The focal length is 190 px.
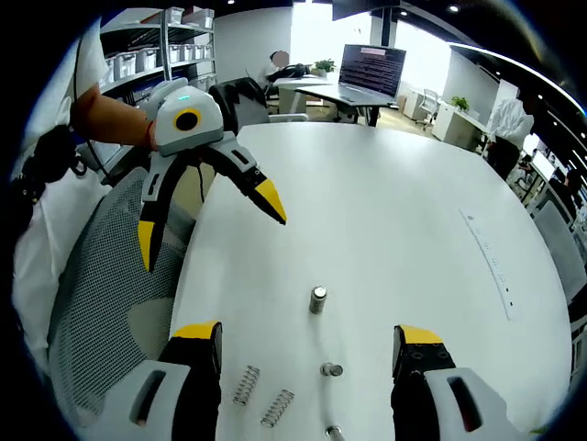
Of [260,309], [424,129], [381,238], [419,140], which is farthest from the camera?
[424,129]

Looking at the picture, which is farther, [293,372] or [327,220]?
[327,220]

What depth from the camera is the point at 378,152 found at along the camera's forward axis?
48.0 cm

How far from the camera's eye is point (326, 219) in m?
0.320

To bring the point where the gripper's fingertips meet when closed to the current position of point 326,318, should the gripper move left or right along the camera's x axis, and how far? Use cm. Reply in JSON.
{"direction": "right", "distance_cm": 2.6}

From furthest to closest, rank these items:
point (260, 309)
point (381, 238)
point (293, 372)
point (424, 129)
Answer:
point (424, 129), point (381, 238), point (260, 309), point (293, 372)

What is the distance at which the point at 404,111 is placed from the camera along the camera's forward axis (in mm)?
3303

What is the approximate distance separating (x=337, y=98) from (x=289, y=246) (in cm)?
55.7

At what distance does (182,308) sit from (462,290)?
430 mm

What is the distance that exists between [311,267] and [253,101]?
1.152m

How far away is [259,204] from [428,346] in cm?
20.1

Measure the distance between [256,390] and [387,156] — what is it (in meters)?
0.577

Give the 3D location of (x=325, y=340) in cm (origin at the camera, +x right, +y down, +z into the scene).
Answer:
(2.7, 12.4, 20.3)

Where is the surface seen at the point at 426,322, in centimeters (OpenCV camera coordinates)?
(17.0, 12.0, 20.9)

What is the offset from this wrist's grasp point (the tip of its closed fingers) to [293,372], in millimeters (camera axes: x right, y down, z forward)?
(-13, 92, 53)

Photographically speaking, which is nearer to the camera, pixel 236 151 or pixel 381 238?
pixel 236 151

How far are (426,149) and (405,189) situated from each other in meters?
0.341

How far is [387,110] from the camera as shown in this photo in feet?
11.311

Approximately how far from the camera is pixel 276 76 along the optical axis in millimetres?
1901

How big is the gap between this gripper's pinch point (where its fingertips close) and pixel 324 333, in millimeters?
102

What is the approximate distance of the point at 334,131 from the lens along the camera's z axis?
1.832 ft

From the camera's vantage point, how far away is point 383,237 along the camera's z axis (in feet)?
0.981

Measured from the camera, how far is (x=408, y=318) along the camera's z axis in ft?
0.705

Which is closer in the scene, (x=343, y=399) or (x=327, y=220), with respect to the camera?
(x=343, y=399)

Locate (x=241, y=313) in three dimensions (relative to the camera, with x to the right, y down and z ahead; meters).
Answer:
(-0.075, 0.098, 0.220)

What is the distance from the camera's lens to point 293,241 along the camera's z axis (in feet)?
0.954

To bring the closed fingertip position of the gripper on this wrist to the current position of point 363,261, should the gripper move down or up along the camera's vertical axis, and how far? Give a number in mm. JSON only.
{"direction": "up", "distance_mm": 23}
